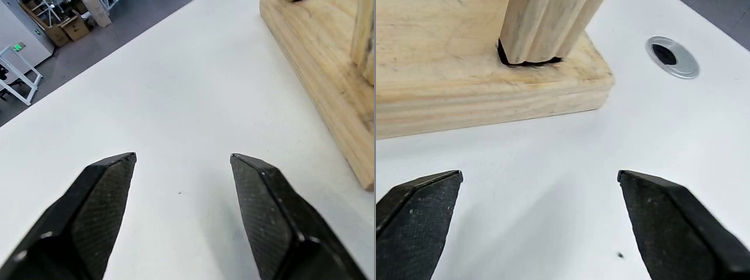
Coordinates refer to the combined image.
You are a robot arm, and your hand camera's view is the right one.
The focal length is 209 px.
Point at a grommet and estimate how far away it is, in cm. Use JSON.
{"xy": [673, 56], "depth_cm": 23.6}
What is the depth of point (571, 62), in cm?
15.8
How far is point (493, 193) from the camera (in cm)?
12.5
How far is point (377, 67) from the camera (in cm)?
11.6
